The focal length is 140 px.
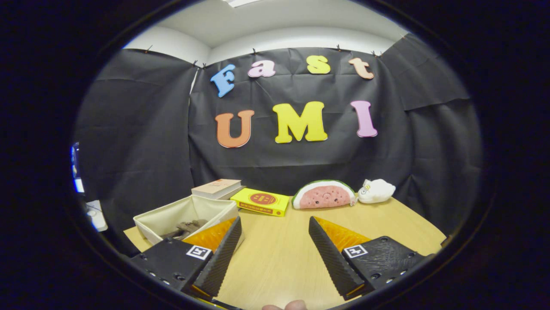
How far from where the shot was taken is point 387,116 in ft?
2.46

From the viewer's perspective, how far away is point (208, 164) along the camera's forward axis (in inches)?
40.70

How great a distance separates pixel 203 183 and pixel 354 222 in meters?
1.17

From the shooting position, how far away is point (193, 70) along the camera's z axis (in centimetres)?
91.5

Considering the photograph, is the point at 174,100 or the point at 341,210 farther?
the point at 174,100

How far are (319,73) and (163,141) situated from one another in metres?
1.36

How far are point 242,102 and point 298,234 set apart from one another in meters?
1.03

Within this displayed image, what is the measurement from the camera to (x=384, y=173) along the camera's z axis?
79.7 cm

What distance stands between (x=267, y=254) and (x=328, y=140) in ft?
2.67

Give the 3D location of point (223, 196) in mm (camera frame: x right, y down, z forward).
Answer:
(-283, 228, 641)

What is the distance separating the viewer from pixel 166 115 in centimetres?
79.4

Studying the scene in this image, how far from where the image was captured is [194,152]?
105.3 cm

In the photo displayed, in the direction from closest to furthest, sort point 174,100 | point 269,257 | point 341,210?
point 269,257, point 341,210, point 174,100

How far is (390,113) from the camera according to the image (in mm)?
739

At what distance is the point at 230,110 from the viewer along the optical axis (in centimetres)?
99.2

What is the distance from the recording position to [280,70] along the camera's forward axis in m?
0.88

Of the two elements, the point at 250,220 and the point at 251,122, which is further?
the point at 251,122

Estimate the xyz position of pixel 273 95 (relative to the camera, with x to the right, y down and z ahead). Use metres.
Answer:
(-0.041, -0.516, 0.919)

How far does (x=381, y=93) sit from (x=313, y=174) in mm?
923

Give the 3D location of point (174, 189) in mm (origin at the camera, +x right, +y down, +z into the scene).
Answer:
(-873, 306, 873)

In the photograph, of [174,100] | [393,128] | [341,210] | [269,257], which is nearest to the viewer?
[269,257]

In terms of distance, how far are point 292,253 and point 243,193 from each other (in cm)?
45.4

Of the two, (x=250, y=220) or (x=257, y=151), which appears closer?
(x=250, y=220)
